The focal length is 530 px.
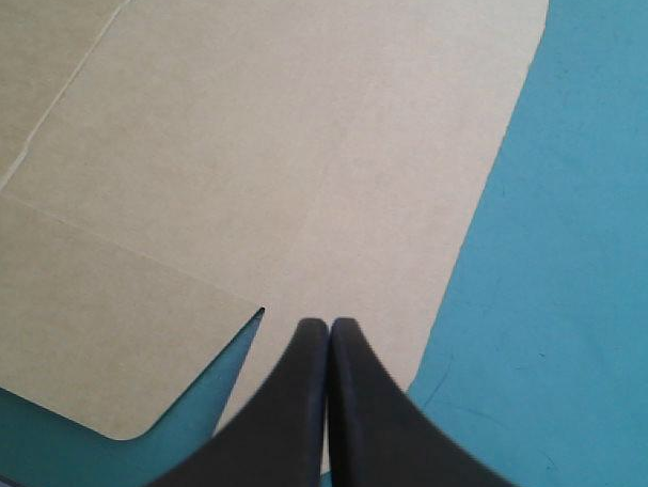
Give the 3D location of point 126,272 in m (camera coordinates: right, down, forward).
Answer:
(-0.119, 0.018, 0.320)

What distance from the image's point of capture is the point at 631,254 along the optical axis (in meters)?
0.354

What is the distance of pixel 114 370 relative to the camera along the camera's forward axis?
308 mm

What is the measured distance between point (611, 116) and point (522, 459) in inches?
9.51

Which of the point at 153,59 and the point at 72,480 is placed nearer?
the point at 72,480

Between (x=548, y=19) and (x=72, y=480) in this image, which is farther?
(x=548, y=19)

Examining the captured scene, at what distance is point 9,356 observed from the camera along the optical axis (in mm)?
305

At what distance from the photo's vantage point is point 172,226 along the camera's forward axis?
32.9 cm

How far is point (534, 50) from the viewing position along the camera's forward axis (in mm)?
385

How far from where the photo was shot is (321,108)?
360mm

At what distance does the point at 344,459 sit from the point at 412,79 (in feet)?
1.095

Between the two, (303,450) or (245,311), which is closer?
(303,450)

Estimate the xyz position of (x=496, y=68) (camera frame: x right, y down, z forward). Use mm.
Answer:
(125, -127, 379)

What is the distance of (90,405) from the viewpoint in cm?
30.2

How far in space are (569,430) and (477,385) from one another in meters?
0.060

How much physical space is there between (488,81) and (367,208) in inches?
5.23

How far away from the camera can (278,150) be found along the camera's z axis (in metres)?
0.349

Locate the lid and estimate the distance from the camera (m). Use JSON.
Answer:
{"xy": [250, 146], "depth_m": 0.347}
